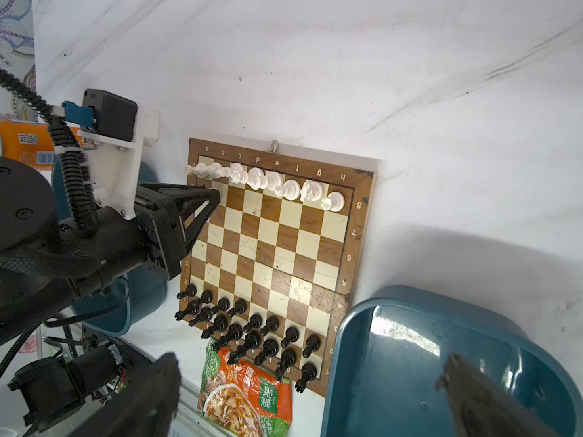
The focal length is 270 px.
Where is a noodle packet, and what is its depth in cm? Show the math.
Position in the image: (245, 401)
Opposite edges: (202, 376), (289, 425)
Size in the image = sqrt((289 - 202)**2 + (425 - 376)**2) = 100 px
Physical size ~ 13.6 cm
Depth = focal length * physical size / size in the image = 270 * 13.6 / 100 = 36.7 cm
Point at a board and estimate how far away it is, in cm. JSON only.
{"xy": [277, 251], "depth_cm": 30.7}
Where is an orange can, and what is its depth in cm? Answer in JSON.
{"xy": [16, 140], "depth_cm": 36.0}
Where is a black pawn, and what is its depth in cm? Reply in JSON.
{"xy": [309, 371], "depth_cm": 29.9}
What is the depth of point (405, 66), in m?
0.244
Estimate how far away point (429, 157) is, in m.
0.244
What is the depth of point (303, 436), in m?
0.341
